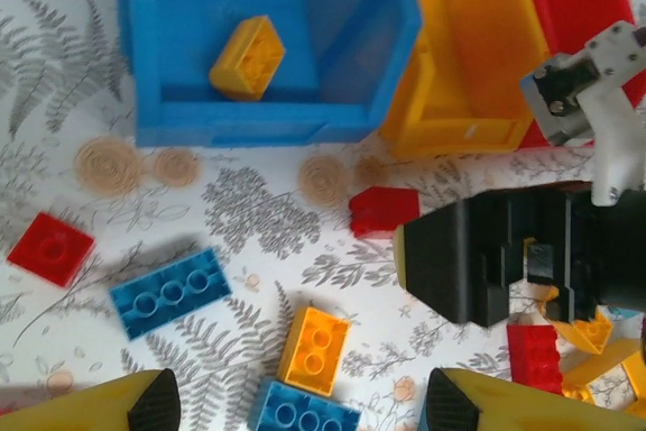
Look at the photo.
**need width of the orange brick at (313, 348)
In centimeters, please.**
3.6 centimeters.

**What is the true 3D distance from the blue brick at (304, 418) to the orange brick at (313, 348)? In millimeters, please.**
42 millimeters.

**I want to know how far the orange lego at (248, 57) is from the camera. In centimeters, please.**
28.8 centimeters.

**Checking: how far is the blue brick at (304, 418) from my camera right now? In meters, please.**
0.268 meters.

